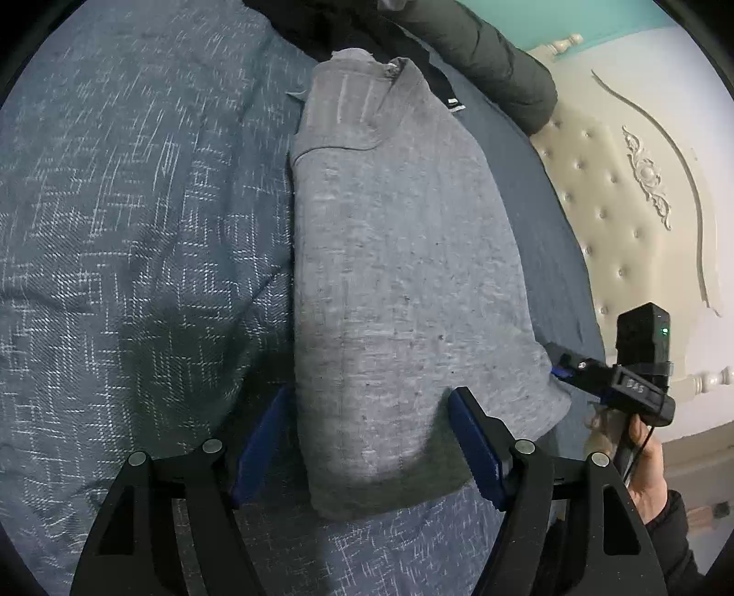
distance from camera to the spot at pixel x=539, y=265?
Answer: roughly 408 millimetres
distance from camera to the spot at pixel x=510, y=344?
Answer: roughly 166 millimetres
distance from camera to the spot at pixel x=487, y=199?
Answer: roughly 206 millimetres
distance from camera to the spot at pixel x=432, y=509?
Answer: roughly 140 millimetres
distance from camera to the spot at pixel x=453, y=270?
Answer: roughly 157 millimetres
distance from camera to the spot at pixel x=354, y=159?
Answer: roughly 135 millimetres
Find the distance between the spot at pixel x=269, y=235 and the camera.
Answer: roughly 118 millimetres
